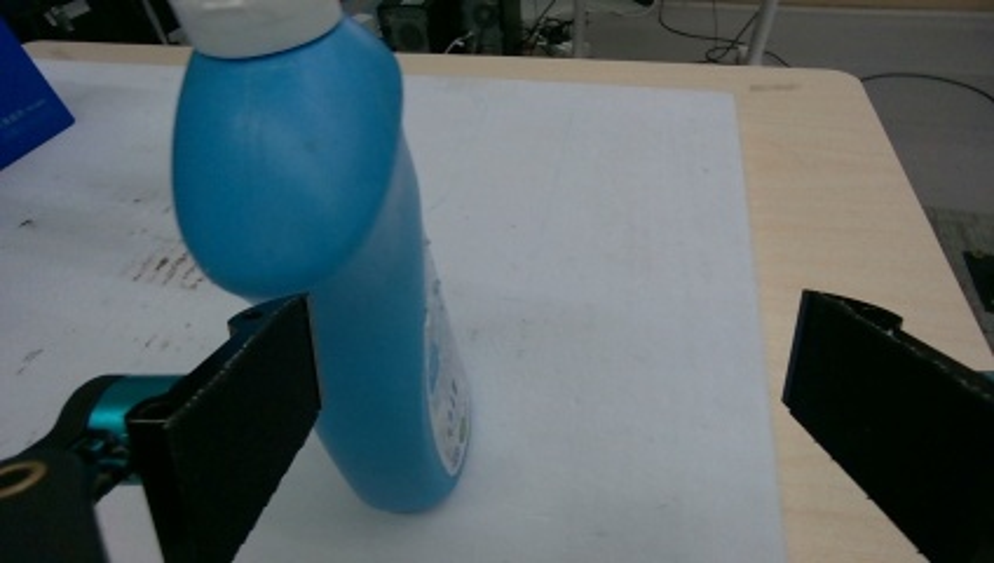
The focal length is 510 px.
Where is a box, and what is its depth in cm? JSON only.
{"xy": [36, 116], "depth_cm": 44.0}
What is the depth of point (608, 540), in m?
0.197
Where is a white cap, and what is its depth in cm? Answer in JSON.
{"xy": [235, 29], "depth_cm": 9.8}
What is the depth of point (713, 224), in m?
0.314
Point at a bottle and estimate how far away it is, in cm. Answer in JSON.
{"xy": [294, 181], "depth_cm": 10.1}
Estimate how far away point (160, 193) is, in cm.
38.1
